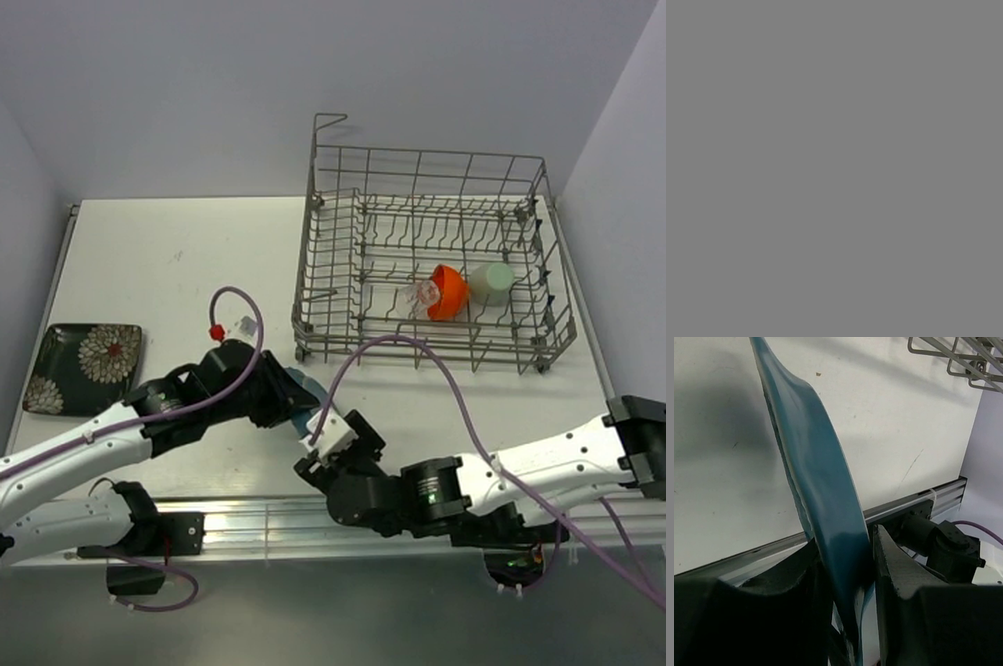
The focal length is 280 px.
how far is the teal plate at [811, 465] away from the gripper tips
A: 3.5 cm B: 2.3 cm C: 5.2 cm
C
